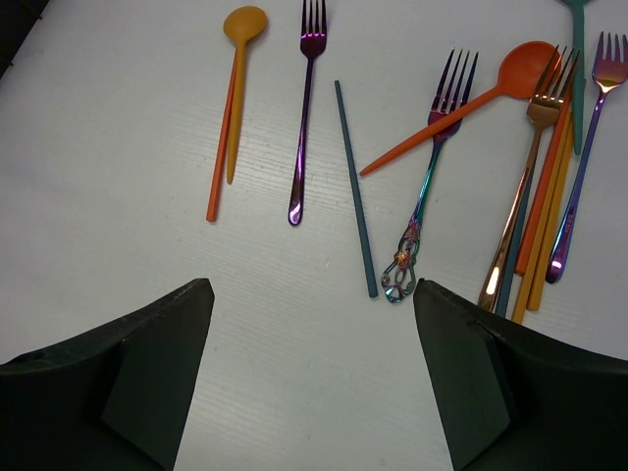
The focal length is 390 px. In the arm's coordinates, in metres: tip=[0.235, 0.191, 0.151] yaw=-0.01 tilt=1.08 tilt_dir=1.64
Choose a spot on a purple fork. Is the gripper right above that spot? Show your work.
Purple fork: at (315, 26)
Where the gripper would land: (344, 303)
Gap right in the image: about -0.020 m
Gap up in the image: about 0.244 m
Image right, in the arm's axes = (cos(yaw), sin(yaw)) = (cos(-0.01), sin(-0.01)) = (1.000, -0.010)
Image up, in the arm's axes = (-sin(yaw), cos(yaw)) = (0.010, 1.000)
Move = gap right * image right + gap up * image up = -0.020 * (1.000, -0.010) + 0.244 * (0.010, 1.000) = (-0.018, 0.244) m
New position = tip + move = (0.235, 0.191) + (-0.018, 0.244) = (0.217, 0.435) m
Distance to move = sqrt((-0.018)^2 + 0.244^2) = 0.245 m
Lined up (within 0.02 m)? 0.245 >= 0.02, so no
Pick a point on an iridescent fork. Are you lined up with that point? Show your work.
Iridescent fork: at (399, 287)
Where the gripper would land: (344, 303)
Gap right in the image: about 0.042 m
Gap up in the image: about 0.011 m
Image right, in the arm's axes = (cos(yaw), sin(yaw)) = (cos(-0.01), sin(-0.01)) = (1.000, -0.010)
Image up, in the arm's axes = (-sin(yaw), cos(yaw)) = (0.010, 1.000)
Move = gap right * image right + gap up * image up = 0.042 * (1.000, -0.010) + 0.011 * (0.010, 1.000) = (0.042, 0.011) m
New position = tip + move = (0.235, 0.191) + (0.042, 0.011) = (0.277, 0.202) m
Distance to move = sqrt(0.042^2 + 0.011^2) = 0.043 m
Lined up (within 0.02 m)? 0.043 >= 0.02, so no
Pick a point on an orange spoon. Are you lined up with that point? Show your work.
Orange spoon: at (522, 68)
Where the gripper would land: (344, 303)
Gap right in the image: about 0.144 m
Gap up in the image: about 0.179 m
Image right, in the arm's axes = (cos(yaw), sin(yaw)) = (cos(-0.01), sin(-0.01)) = (1.000, -0.010)
Image up, in the arm's axes = (-sin(yaw), cos(yaw)) = (0.010, 1.000)
Move = gap right * image right + gap up * image up = 0.144 * (1.000, -0.010) + 0.179 * (0.010, 1.000) = (0.146, 0.178) m
New position = tip + move = (0.235, 0.191) + (0.146, 0.178) = (0.381, 0.369) m
Distance to move = sqrt(0.146^2 + 0.178^2) = 0.230 m
Lined up (within 0.02 m)? 0.230 >= 0.02, so no
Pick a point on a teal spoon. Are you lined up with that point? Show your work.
Teal spoon: at (579, 44)
Where the gripper would land: (344, 303)
Gap right in the image: about 0.189 m
Gap up in the image: about 0.197 m
Image right, in the arm's axes = (cos(yaw), sin(yaw)) = (cos(-0.01), sin(-0.01)) = (1.000, -0.010)
Image up, in the arm's axes = (-sin(yaw), cos(yaw)) = (0.010, 1.000)
Move = gap right * image right + gap up * image up = 0.189 * (1.000, -0.010) + 0.197 * (0.010, 1.000) = (0.191, 0.195) m
New position = tip + move = (0.235, 0.191) + (0.191, 0.195) = (0.426, 0.386) m
Distance to move = sqrt(0.191^2 + 0.195^2) = 0.273 m
Lined up (within 0.02 m)? 0.273 >= 0.02, so no
